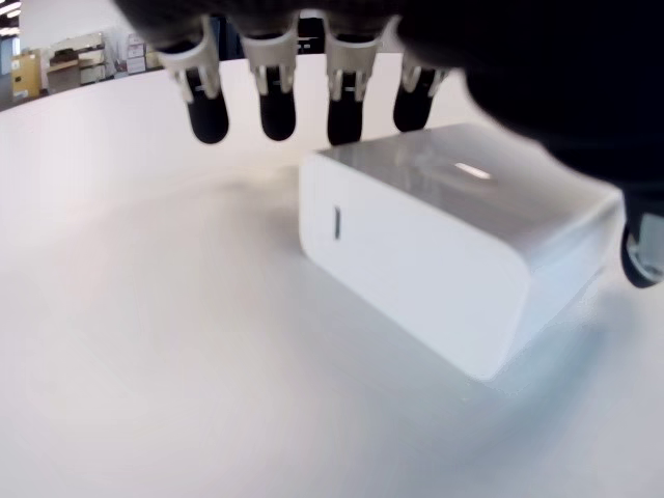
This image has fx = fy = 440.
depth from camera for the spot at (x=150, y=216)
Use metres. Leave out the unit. 0.138
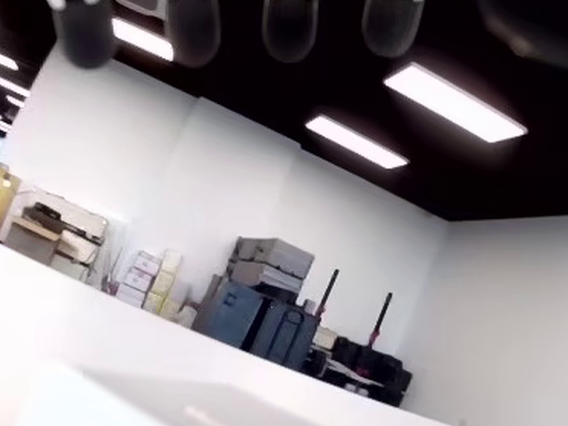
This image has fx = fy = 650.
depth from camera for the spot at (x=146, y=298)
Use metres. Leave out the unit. 6.206
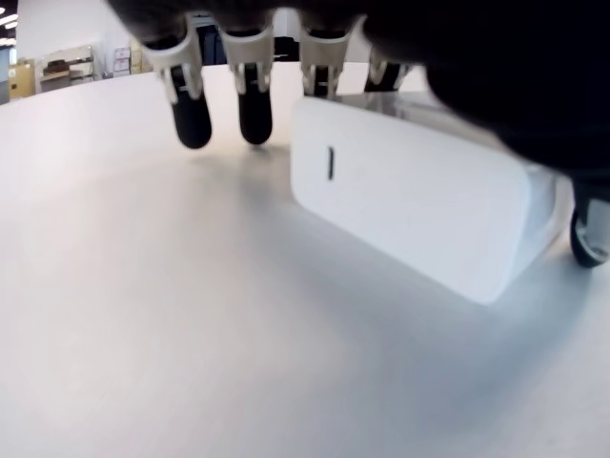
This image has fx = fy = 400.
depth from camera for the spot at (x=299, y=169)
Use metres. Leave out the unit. 0.104
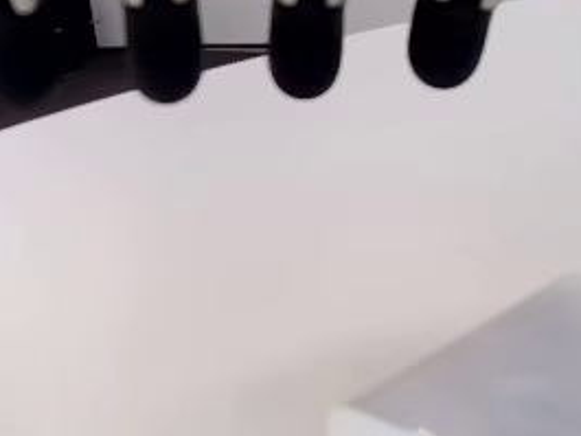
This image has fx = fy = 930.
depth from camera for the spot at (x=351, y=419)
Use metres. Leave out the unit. 0.127
